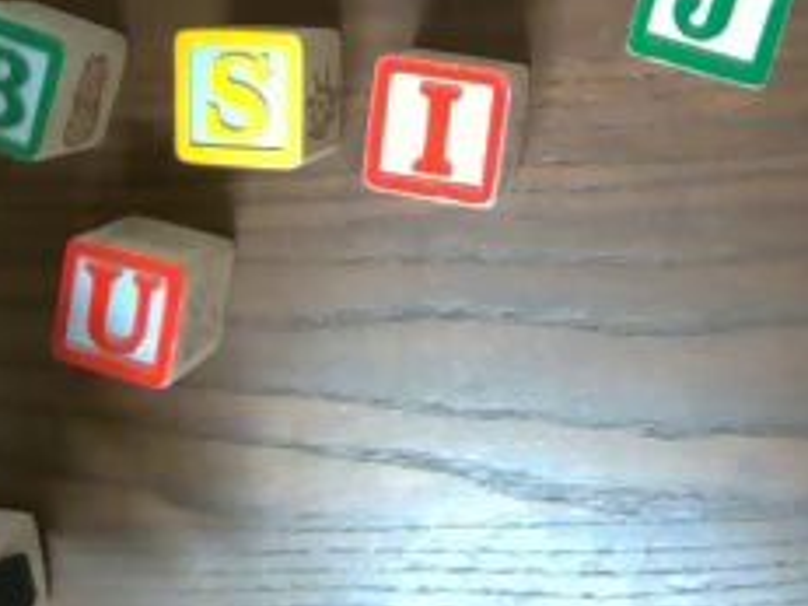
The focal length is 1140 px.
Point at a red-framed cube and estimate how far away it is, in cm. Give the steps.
Position in the image: (449, 96)
Edge pixels: (434, 202), (454, 56)
Apparent size = √((454 - 434)² + (202 - 56)²) = 147 px
True size ≈ 3.2 cm
Distance from the camera = focal length · true size / apparent size = 1140 · 3.2 / 147 = 24.8 cm
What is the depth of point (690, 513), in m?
0.279
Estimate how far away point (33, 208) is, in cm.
29.7
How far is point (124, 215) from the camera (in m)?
0.293
